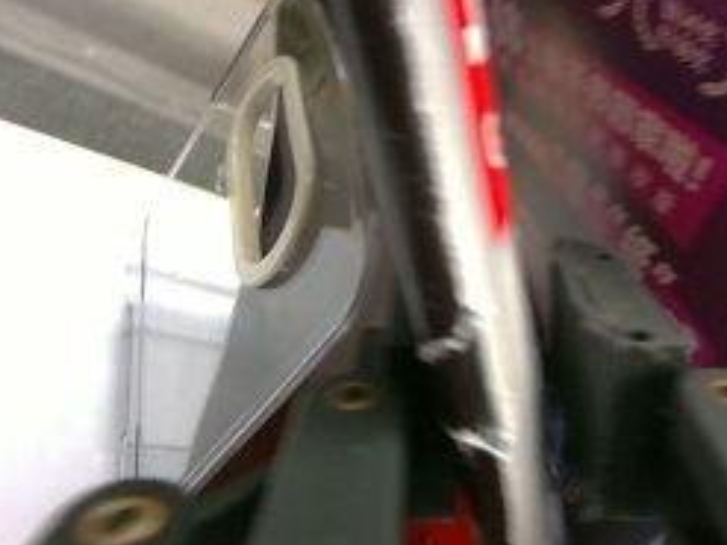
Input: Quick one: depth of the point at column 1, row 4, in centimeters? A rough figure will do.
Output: Its depth is about 148 centimeters.
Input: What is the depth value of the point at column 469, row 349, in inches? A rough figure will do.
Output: Estimated at 3 inches.
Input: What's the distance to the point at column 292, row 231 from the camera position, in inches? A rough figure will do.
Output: It's 7 inches away.
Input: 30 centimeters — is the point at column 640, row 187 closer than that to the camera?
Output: Yes
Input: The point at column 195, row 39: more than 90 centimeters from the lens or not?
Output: Yes
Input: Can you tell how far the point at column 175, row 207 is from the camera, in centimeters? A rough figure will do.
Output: The camera is 33 centimeters from the point at column 175, row 207.
